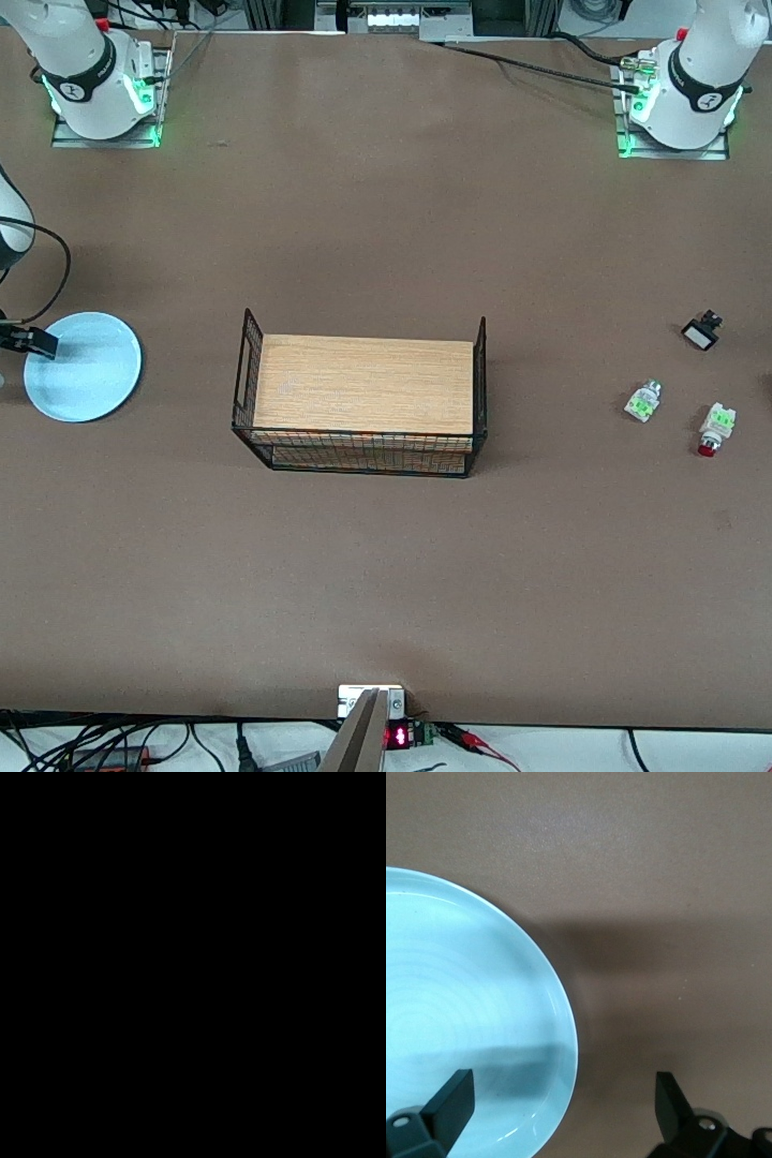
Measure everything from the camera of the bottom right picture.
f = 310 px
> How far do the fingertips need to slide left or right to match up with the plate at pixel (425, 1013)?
left by 8 cm
